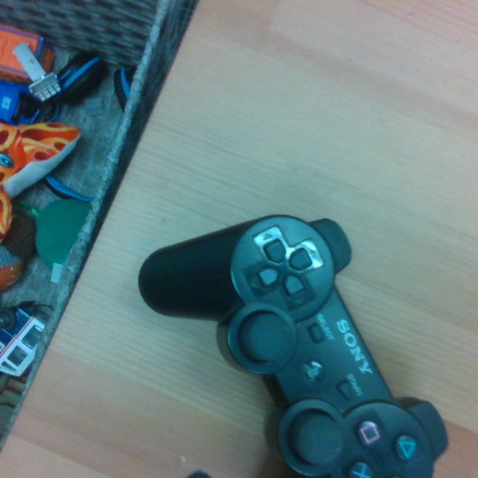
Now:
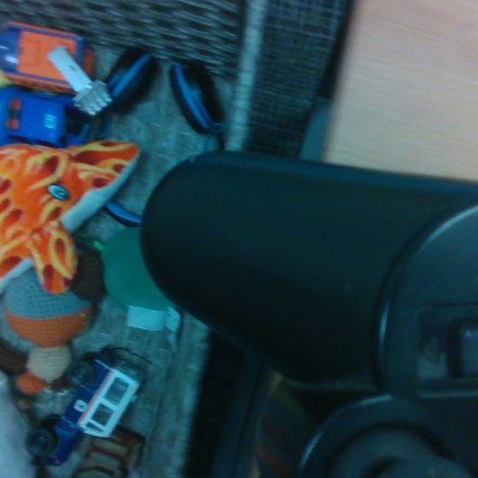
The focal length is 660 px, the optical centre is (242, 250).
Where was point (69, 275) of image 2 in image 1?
[3, 230]
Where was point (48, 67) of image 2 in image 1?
[11, 59]
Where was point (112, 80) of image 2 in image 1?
[65, 74]
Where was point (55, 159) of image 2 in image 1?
[5, 133]
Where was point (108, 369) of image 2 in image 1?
[28, 317]
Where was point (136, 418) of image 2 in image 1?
hidden
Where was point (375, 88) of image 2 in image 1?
[201, 54]
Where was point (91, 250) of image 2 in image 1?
[27, 215]
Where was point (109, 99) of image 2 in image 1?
[58, 89]
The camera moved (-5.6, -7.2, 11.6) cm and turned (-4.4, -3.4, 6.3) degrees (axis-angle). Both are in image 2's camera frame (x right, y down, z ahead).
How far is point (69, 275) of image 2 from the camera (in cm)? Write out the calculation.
In image 1: (3, 230)
Lens distortion: small
Without the rotation = (3, 230) rotated by (4.4, 3.4, -6.3) degrees = (42, 204)
Parallax in y = 204 - 275 = -71 px
Pixels from centre = 204 - 250 = -46 px
Depth = (focal length * move down - pixels from centre * move ahead) / parallax = (660 * (-7.2) - (-46) * 11.6) / (-71) = (-4752 - (-533.6)) / (-71) = -4218.4 / (-71) = 59.4 cm
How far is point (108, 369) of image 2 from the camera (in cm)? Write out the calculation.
In image 1: (28, 317)
Lens distortion: small
Without the rotation = (28, 317) rotated by (4.4, 3.4, -6.3) degrees = (77, 286)
Parallax in y = 286 - 369 = -83 px
Pixels from centre = 286 - 250 = 36 px
Depth = (focal length * move down - pixels from centre * move ahead) / parallax = (660 * (-7.2) - 36 * 11.6) / (-83) = (-4752 - 417.6) / (-83) = -5169.6 / (-83) = 62.3 cm
